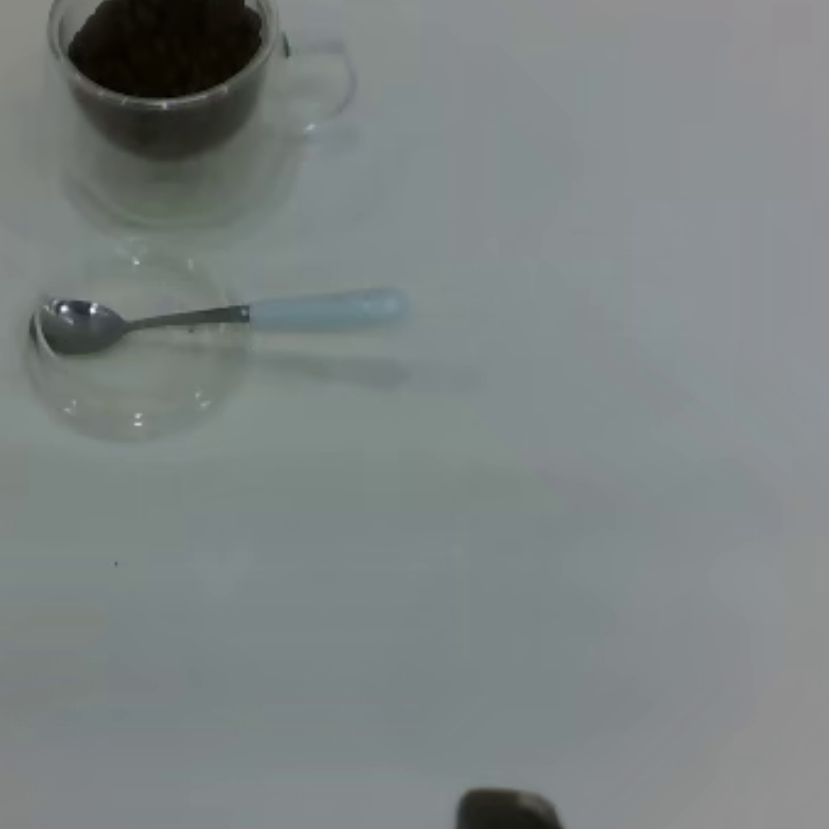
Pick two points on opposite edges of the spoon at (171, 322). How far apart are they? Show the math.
Physical span ≈ 14.4 cm
Edges: (32, 327), (401, 316)
Apparent span = √((401 - 32)² + (327 - 316)²) = 369 px
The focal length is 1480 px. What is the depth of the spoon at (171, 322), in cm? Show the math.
Depth = focal length · physical span / apparent span = 1480 · 14.4 / 369 = 57.8 cm
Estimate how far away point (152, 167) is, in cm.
59.1
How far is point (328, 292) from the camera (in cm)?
59.6
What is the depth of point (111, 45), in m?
0.573
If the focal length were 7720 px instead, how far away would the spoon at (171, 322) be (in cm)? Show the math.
Depth = focal length · physical span / apparent span = 7720 · 14.4 / 369 = 301.3 cm
